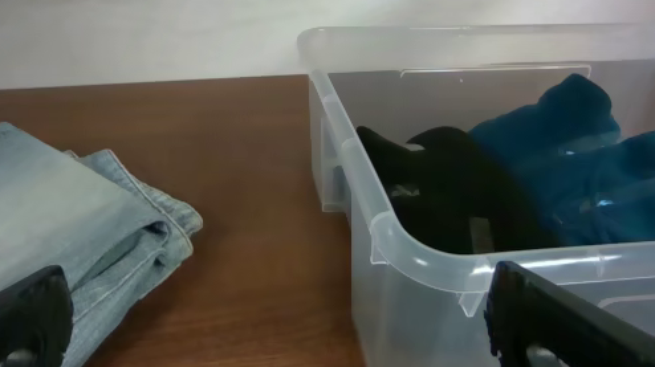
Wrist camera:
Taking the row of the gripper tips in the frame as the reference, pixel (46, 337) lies below it.
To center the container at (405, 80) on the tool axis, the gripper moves 0.111 metres right and 0.057 metres down.
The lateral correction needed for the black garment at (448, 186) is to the right.
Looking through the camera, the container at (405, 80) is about 0.396 metres away.
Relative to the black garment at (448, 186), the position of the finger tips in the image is lower.
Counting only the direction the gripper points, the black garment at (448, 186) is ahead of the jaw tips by 0.187 metres.
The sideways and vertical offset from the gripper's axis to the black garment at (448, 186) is 0.117 metres right and 0.095 metres down.
